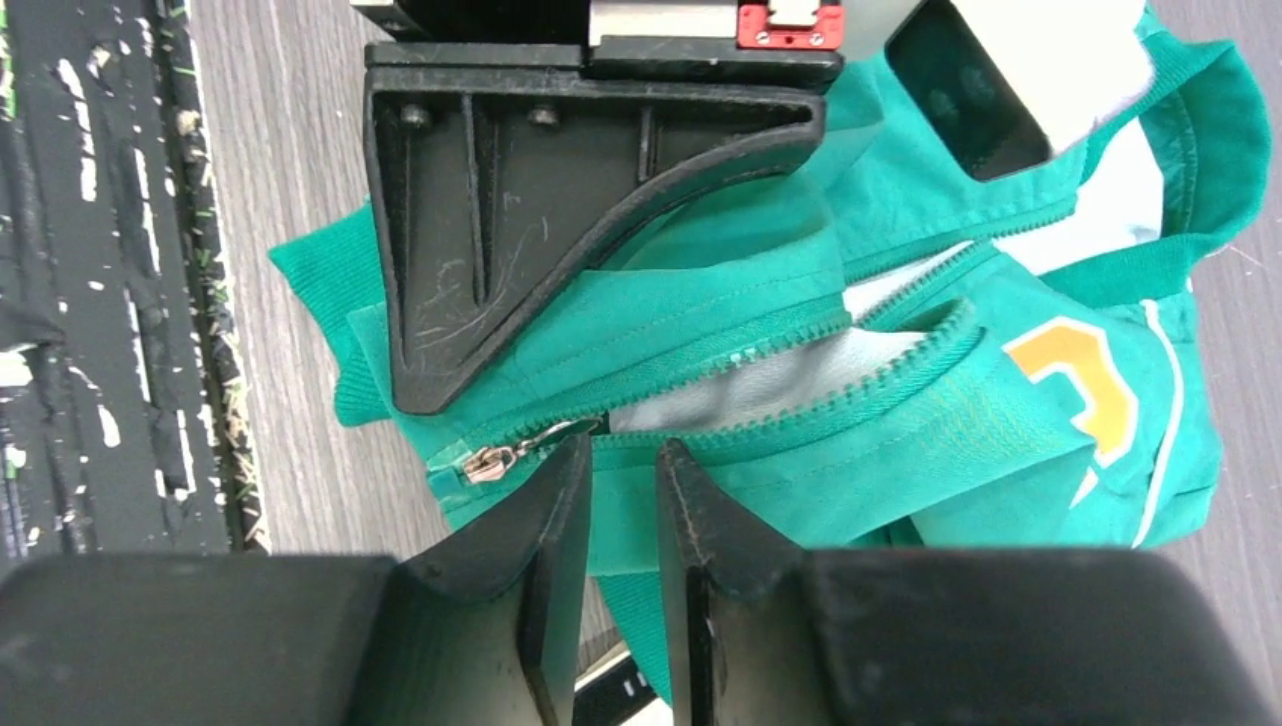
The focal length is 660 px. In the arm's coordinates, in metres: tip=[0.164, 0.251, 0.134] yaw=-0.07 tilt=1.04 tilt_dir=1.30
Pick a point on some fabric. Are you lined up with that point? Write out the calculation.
Fabric: at (995, 422)
Spot straight below the gripper: (608, 450)
Offset right in the picture ~ 0.080 m
Offset up in the picture ~ 0.006 m
Picture right, in the arm's axes = (cos(yaw), sin(yaw)) = (cos(-0.07), sin(-0.07)) = (0.998, -0.070)
Picture up, in the arm's axes = (-sin(yaw), cos(yaw)) = (0.070, 0.998)
Move = offset right * picture right + offset up * picture up = 0.080 * (0.998, -0.070) + 0.006 * (0.070, 0.998) = (0.080, 0.000) m
Goal = tip + move = (0.164, 0.251) + (0.080, 0.000) = (0.244, 0.251) m
Distance to move = sqrt(0.080**2 + 0.000**2) = 0.080 m
Lined up (within 0.02 m)? 0.080 >= 0.02, so no
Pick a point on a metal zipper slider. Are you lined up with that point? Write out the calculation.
Metal zipper slider: at (492, 462)
Spot straight below the gripper: (608, 450)
Offset right in the picture ~ -0.026 m
Offset up in the picture ~ -0.003 m
Picture right, in the arm's axes = (cos(yaw), sin(yaw)) = (cos(-0.07), sin(-0.07)) = (0.998, -0.070)
Picture up, in the arm's axes = (-sin(yaw), cos(yaw)) = (0.070, 0.998)
Move = offset right * picture right + offset up * picture up = -0.026 * (0.998, -0.070) + (-0.003) * (0.070, 0.998) = (-0.026, -0.001) m
Goal = tip + move = (0.164, 0.251) + (-0.026, -0.001) = (0.138, 0.250) m
Distance to move = sqrt((-0.026)**2 + (-0.001)**2) = 0.026 m
Lined up (within 0.02 m)? 0.026 >= 0.02, so no
